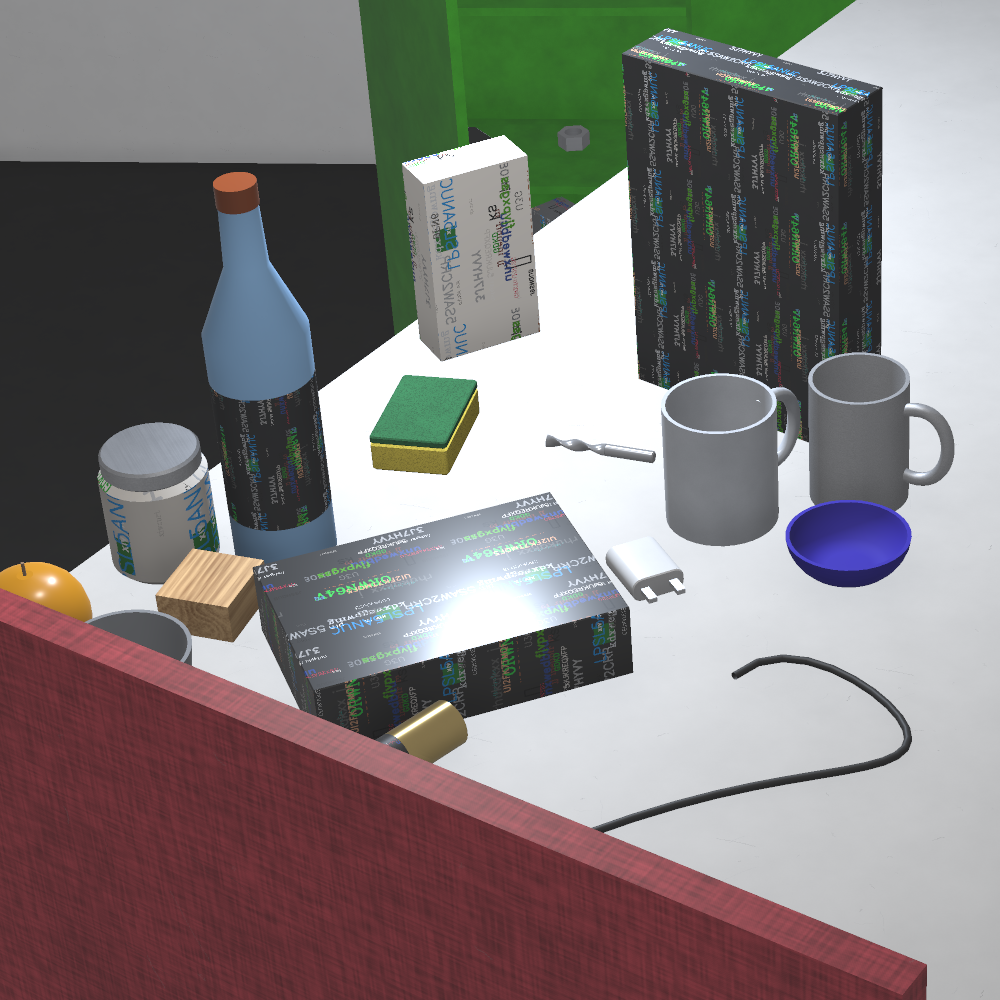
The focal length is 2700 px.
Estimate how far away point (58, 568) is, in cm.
187.7
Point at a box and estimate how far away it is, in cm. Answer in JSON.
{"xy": [750, 214], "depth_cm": 199.6}
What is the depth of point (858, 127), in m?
1.920
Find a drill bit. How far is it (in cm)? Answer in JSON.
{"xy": [604, 449], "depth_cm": 206.6}
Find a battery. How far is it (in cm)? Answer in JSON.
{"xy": [429, 732], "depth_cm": 175.5}
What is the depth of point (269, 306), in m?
1.864
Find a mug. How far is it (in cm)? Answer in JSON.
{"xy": [724, 457], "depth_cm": 191.7}
